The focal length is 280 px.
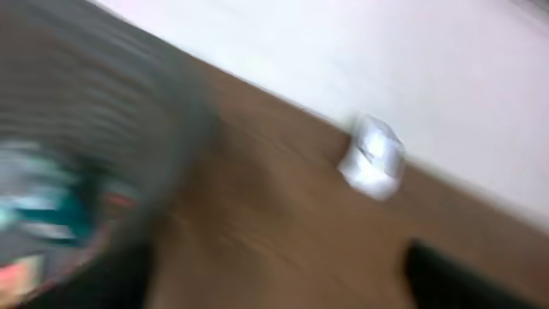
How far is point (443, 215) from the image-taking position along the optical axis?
65.5cm

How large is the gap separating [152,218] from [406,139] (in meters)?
0.560

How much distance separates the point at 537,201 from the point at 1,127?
1.102m

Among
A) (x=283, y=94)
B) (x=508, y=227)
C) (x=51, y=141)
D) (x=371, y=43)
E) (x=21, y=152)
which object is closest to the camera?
(x=21, y=152)

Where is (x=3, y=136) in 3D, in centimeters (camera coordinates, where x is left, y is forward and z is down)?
(37.2, 37.5, -2.5)

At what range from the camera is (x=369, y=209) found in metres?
0.582

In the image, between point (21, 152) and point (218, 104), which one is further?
point (218, 104)

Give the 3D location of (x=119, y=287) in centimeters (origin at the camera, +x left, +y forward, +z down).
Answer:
(4.3, 7.5, 3.6)

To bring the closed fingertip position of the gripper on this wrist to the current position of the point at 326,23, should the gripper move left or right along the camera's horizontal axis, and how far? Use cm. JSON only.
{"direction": "right", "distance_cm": 9.0}

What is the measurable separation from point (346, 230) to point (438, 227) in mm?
251

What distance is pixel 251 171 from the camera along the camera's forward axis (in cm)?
52.8

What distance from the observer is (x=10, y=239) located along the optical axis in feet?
1.050

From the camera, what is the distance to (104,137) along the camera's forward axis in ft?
1.497

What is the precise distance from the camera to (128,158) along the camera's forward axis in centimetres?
45.4

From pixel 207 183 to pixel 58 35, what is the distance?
1.346 feet

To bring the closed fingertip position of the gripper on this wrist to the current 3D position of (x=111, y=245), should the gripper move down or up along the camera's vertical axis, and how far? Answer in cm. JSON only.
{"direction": "down", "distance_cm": 8.2}

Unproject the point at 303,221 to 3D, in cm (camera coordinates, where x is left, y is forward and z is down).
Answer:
(-4.9, 51.3, 12.1)

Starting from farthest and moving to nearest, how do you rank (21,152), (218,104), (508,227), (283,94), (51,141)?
(508,227) > (283,94) > (218,104) > (51,141) > (21,152)

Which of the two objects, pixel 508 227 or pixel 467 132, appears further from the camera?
pixel 508 227

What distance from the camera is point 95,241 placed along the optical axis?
349mm

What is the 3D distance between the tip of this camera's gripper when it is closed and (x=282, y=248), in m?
0.397

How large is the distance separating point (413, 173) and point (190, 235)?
54.8 cm

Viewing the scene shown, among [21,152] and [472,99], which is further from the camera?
[472,99]

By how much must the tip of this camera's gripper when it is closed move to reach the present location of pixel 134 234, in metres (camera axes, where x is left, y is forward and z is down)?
(0.199, 0.293, 0.078)

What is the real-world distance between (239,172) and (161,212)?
151mm

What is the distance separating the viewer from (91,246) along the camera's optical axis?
34.2 cm

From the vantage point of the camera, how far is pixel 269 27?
529mm
